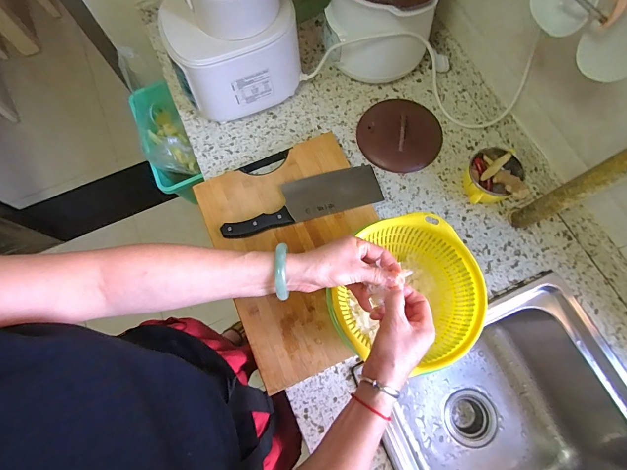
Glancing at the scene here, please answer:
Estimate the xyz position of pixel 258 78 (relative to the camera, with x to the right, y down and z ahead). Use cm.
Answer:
(-10.1, -28.7, 60.7)

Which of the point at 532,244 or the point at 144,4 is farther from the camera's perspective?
the point at 144,4

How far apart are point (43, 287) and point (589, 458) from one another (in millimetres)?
862

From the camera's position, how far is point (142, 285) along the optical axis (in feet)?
1.111

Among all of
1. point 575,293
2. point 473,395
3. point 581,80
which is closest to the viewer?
point 581,80

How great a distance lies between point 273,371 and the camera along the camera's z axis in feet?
1.717

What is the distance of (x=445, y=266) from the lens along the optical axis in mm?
529

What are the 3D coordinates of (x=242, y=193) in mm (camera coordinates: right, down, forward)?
(-133, -78, 619)

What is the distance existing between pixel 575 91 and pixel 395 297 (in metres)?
0.459

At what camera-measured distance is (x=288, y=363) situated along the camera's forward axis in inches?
20.72

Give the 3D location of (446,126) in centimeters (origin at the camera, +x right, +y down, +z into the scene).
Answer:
(27.4, -22.3, 67.8)

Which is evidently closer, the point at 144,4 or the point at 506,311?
the point at 506,311

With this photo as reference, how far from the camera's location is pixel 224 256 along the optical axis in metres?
0.367

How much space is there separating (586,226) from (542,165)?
0.428 ft

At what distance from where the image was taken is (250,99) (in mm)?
643

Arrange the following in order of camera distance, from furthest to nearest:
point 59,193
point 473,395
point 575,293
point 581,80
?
point 59,193 > point 473,395 > point 575,293 > point 581,80

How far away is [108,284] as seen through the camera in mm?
328

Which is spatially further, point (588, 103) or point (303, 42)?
point (303, 42)

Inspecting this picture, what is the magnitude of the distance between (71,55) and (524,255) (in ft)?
7.647

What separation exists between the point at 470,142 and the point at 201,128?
1.822ft

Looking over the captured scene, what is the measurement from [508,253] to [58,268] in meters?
0.651

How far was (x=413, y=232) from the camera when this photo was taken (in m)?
0.523

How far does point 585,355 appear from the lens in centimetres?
55.5
